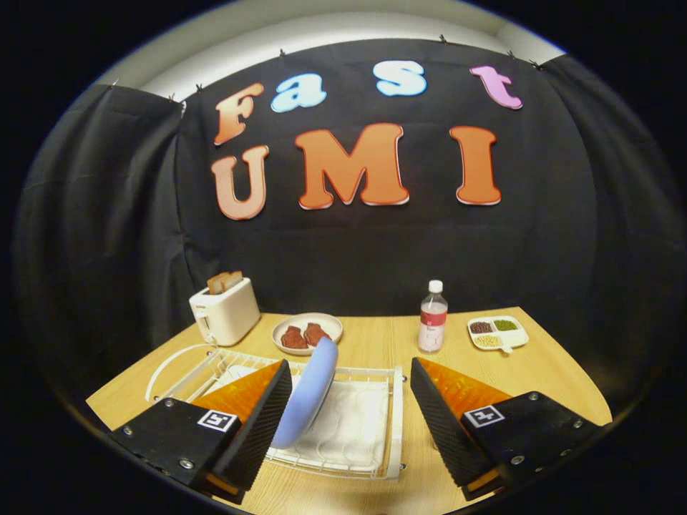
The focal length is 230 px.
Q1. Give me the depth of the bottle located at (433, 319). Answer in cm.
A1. 43.7 cm.

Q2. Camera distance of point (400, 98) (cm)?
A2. 58.0 cm.

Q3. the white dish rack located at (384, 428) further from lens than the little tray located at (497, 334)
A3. No.

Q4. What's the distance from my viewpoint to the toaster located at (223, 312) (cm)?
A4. 52.0 cm.

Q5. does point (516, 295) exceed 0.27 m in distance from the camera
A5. Yes.

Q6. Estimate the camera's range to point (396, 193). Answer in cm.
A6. 67.4 cm.

